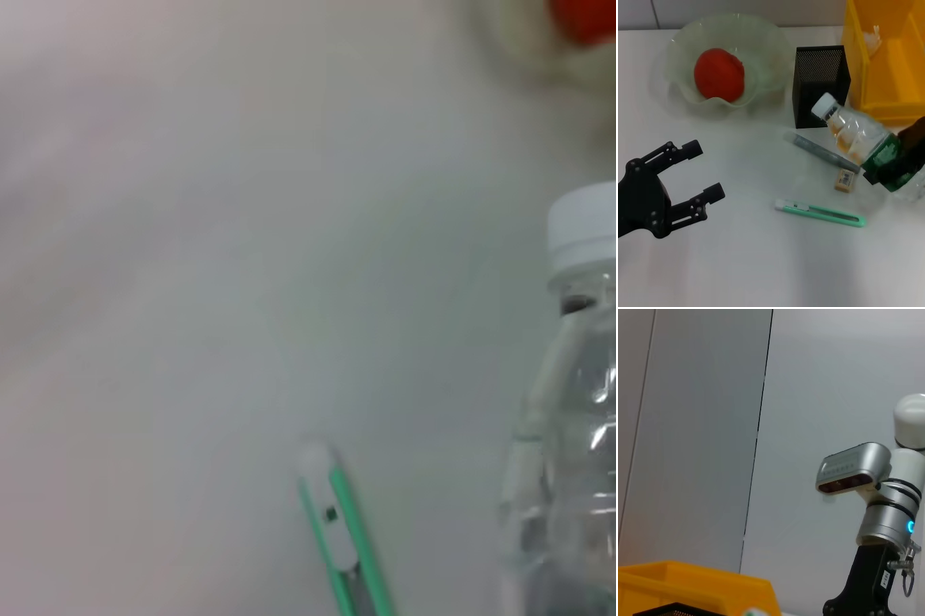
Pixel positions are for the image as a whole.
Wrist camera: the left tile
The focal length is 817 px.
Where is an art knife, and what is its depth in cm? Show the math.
Position in the image: (345, 555)
Edge pixels: (322, 557), (368, 542)
Apparent size = √((368 − 322)² + (557 − 542)²) = 48 px
Actual size ≈ 1.6 cm
Distance = focal length × actual size ÷ apparent size = 817 × 1.6 ÷ 48 = 27.2 cm
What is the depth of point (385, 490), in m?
0.290
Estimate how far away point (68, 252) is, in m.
0.377
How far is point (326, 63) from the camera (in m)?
0.398
